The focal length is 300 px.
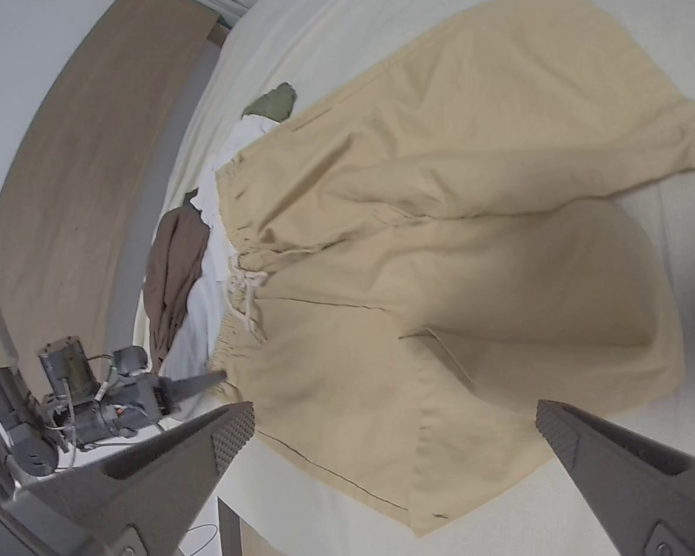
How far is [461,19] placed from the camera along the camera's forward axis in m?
0.230

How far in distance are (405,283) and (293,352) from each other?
0.474 feet

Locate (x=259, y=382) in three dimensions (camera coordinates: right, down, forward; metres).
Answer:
(-0.101, 0.117, 0.336)

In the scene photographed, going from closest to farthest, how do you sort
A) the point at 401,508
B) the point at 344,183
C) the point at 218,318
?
the point at 401,508 → the point at 344,183 → the point at 218,318

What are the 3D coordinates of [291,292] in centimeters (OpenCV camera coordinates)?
(-5.9, 1.5, 32.3)

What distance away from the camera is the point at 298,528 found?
0.886 ft

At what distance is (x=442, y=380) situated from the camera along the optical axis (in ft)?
0.647

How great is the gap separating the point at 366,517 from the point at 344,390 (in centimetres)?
11.0

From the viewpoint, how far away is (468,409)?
7.10 inches

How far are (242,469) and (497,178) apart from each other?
16.56 inches

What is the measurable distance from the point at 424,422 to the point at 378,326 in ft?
0.264

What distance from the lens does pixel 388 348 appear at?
233 millimetres

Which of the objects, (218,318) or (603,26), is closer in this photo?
(603,26)

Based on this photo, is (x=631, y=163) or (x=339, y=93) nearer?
(x=631, y=163)

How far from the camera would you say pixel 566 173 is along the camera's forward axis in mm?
132

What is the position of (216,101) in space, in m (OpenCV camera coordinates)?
(-0.377, -0.475, 0.746)

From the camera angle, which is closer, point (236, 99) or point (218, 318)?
point (218, 318)

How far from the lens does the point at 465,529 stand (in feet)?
0.535

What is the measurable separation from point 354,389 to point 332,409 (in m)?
0.032

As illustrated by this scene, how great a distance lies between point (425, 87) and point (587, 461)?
293 millimetres

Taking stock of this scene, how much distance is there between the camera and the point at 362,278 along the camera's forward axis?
26.1 centimetres

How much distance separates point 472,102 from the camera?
0.211 metres

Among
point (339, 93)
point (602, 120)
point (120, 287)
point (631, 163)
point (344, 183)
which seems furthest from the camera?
point (120, 287)
